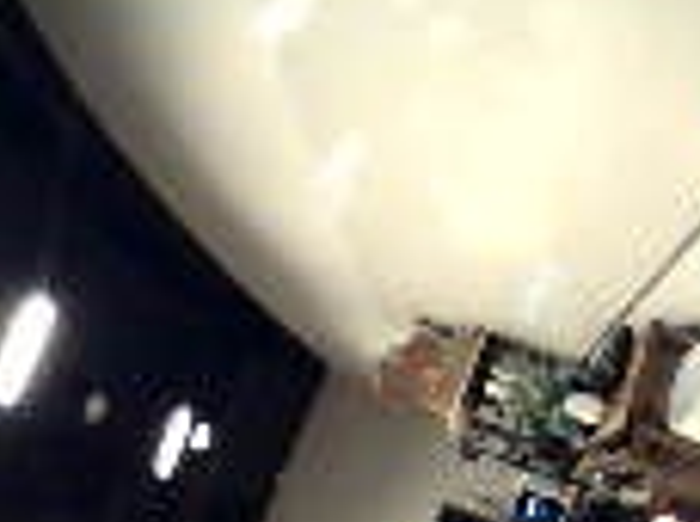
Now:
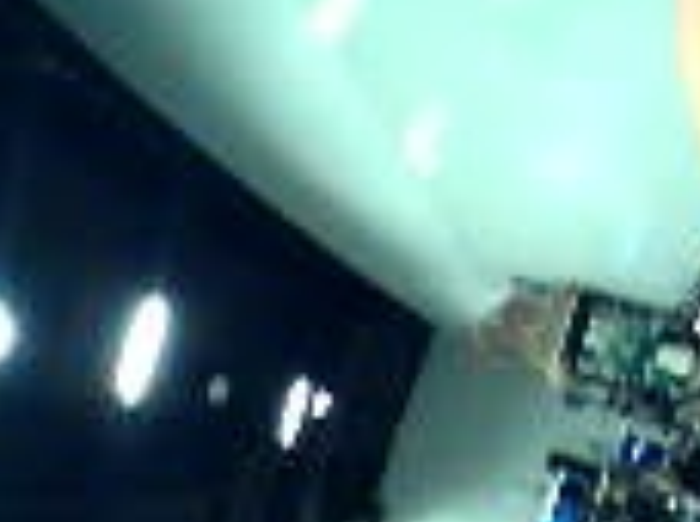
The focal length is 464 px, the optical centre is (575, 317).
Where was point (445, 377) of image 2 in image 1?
[334, 422]
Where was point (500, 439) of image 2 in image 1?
[388, 491]
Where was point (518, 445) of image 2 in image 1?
[407, 498]
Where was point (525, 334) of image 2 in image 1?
[424, 378]
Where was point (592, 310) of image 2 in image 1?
[497, 357]
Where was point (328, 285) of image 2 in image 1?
[221, 310]
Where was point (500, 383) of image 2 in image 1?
[392, 432]
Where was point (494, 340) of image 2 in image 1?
[391, 383]
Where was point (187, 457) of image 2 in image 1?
[62, 475]
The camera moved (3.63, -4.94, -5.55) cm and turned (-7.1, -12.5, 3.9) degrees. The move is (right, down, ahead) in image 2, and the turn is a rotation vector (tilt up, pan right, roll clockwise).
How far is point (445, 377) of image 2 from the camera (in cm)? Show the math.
Same point in image 1: (334, 422)
Lens distortion: too large to triangulate
Depth by eye ≈ 667.5 cm
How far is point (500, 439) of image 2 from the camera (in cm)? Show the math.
Same point in image 1: (388, 491)
Lens distortion: too large to triangulate
Depth by eye ≈ 614.7 cm
